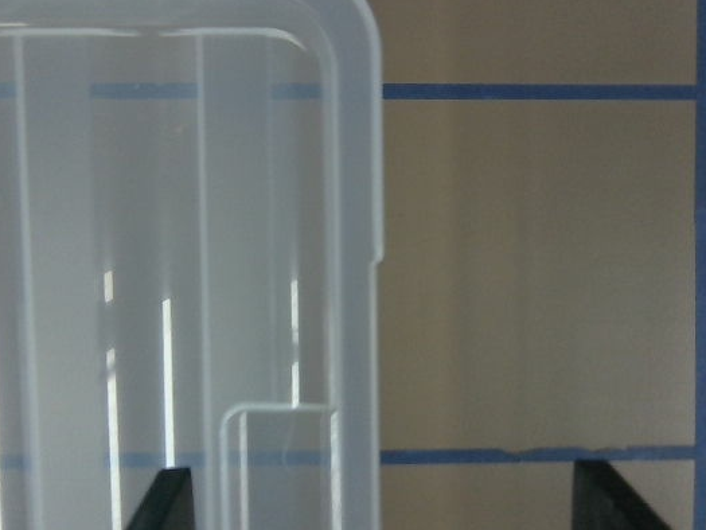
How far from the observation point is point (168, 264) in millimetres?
399

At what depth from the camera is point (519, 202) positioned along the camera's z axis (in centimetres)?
40.8

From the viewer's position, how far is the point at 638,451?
1.398 feet

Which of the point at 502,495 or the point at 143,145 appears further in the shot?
the point at 502,495

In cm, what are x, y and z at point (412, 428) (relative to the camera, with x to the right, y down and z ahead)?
(3.9, 10.8, 41.6)

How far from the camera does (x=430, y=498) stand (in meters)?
0.420

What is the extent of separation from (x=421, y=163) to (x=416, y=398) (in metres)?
0.154

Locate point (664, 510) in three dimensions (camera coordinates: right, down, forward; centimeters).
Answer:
(21.0, 16.6, 43.0)

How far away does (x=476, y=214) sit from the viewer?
407 millimetres

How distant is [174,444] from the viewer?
0.408m

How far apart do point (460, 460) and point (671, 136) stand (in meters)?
0.253

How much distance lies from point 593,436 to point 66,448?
347mm

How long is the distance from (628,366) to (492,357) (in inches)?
3.58

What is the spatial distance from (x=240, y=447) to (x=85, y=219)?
0.178 m

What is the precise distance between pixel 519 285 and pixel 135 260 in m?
0.250

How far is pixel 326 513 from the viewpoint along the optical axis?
0.417 metres

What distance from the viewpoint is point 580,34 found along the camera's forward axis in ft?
1.319

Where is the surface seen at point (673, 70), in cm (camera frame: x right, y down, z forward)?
(20.7, -12.6, 40.7)

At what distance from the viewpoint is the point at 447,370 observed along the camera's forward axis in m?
0.414
